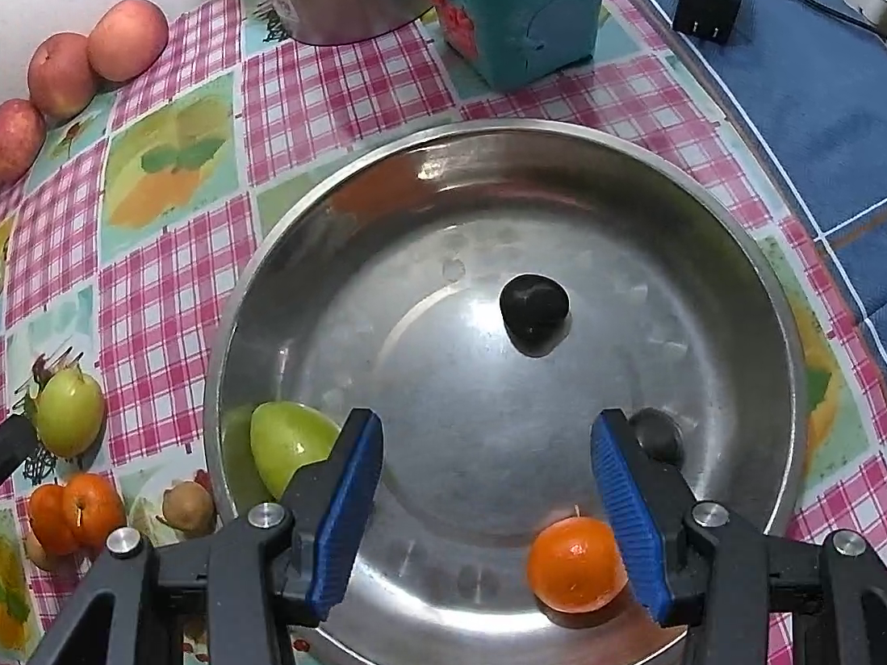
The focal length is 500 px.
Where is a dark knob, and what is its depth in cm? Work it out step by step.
Position in the image: (534, 309)
Edges: (509, 333), (558, 283)
Size in the image = √((558 − 509)² + (333 − 283)²) = 70 px
Physical size ≈ 2.8 cm
Distance = focal length × physical size / size in the image = 500 × 2.8 / 70 = 20.0 cm
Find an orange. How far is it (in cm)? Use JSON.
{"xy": [576, 563], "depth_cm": 14.7}
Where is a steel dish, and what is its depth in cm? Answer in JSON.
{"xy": [728, 257], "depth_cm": 18.3}
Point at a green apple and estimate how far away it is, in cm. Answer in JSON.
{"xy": [292, 444], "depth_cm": 16.8}
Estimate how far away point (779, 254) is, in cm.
20.8
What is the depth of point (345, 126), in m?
0.26
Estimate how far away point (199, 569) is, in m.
0.06
